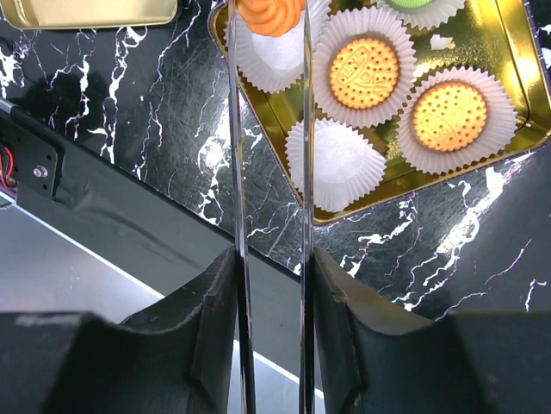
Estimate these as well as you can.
### Quick check: the orange cookie seen at (364, 75) wider than 0.081 m?
Nope.

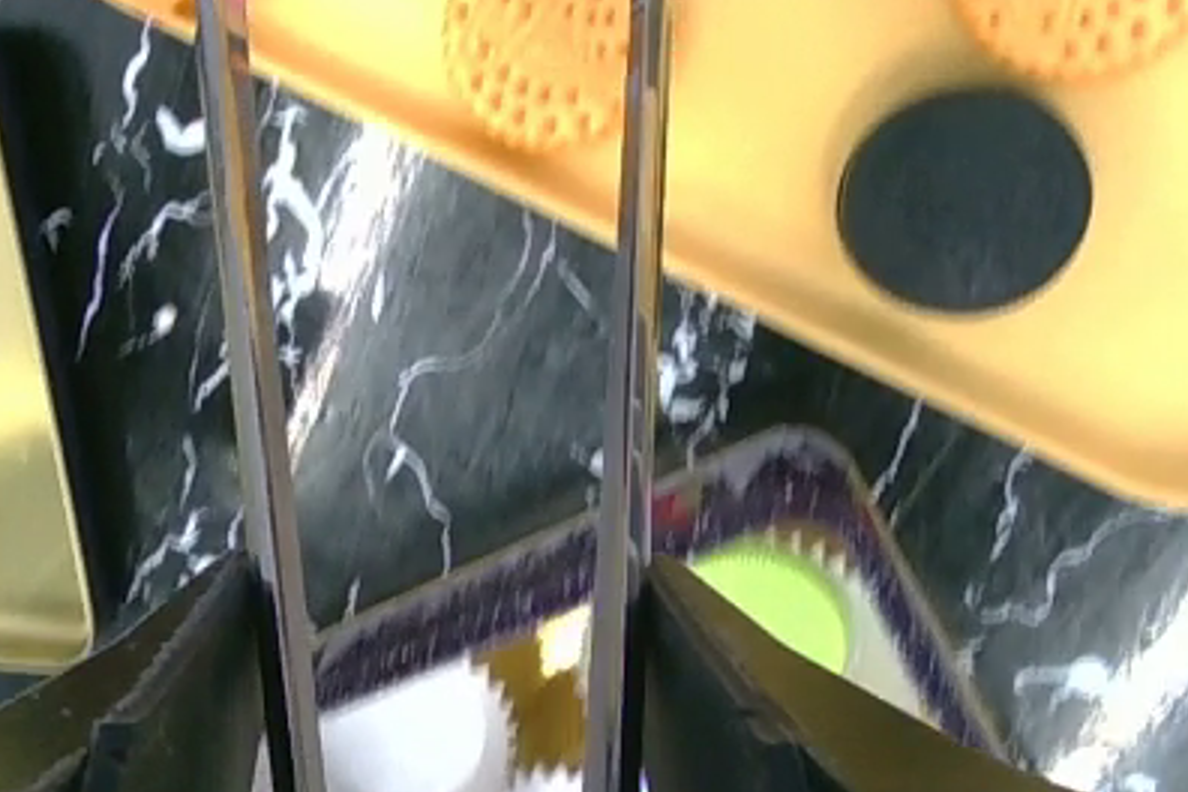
### Quick check: the black cookie seen at (964, 214) wider than 0.02 m?
Yep.

